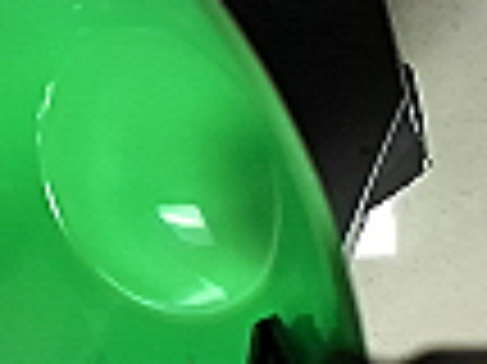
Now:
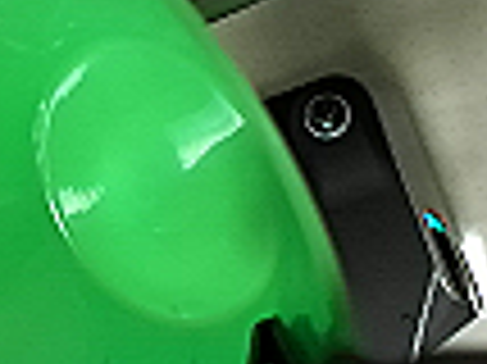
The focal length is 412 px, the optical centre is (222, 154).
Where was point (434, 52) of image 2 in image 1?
out of view
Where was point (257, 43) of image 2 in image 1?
out of view
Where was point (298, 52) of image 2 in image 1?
out of view
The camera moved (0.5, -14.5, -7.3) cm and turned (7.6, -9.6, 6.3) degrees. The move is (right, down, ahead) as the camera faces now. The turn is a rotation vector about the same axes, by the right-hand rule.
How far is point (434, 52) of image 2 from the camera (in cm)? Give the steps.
Same point in image 1: out of view, so can't triangulate
Depth: about 70.3 cm
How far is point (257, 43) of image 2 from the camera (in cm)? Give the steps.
Same point in image 1: out of view, so can't triangulate
Depth: about 85.9 cm
